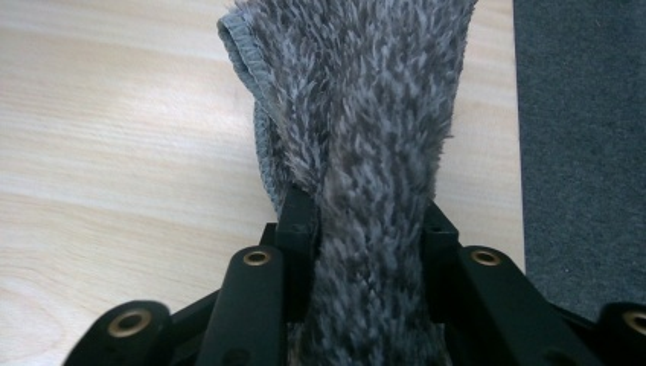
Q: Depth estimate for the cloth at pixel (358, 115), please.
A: Close to 7.2 centimetres.
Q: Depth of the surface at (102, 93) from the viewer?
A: Depth: 15.7 centimetres.
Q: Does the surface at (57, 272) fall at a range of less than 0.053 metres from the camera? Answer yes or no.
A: No.
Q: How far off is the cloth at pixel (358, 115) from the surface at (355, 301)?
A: ~4.0 centimetres
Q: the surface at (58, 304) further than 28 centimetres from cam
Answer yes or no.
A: No.
